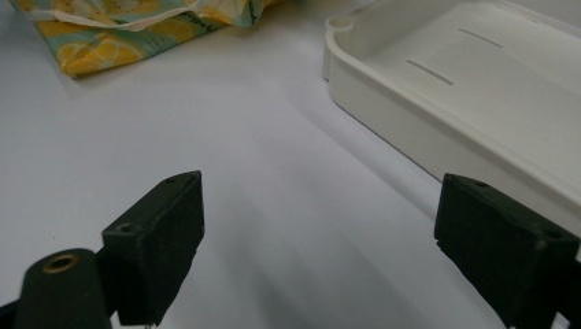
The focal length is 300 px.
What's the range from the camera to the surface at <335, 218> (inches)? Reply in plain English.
In camera coordinates, the surface at <335, 218> has a depth of 5.4in.
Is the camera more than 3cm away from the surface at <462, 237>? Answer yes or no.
yes
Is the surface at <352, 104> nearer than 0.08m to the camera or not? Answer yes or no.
no
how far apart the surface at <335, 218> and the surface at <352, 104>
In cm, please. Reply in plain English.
The segment joining the surface at <335, 218> and the surface at <352, 104> has a length of 6.7cm.
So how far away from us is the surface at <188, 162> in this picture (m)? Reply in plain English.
The surface at <188, 162> sits 0.158m from the camera.
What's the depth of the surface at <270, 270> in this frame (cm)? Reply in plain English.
In this image, the depth of the surface at <270, 270> is roughly 12.5cm.
